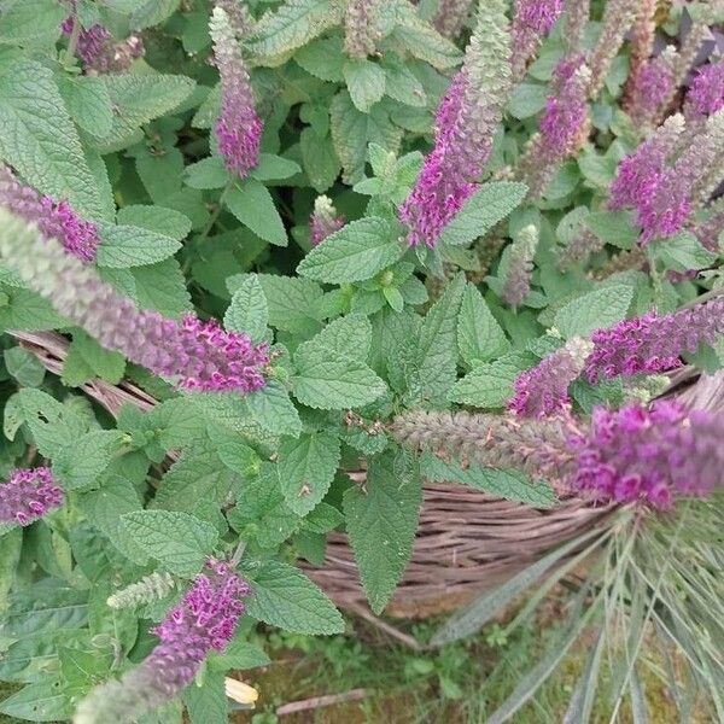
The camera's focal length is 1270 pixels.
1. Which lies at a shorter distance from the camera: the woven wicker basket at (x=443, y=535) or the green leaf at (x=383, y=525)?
The green leaf
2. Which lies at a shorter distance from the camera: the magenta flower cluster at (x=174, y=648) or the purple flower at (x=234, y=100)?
The magenta flower cluster
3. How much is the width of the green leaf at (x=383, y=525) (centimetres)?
About 3.7 cm
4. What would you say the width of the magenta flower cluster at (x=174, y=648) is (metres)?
About 0.026 m
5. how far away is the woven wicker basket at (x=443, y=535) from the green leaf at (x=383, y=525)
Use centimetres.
About 14.1 cm
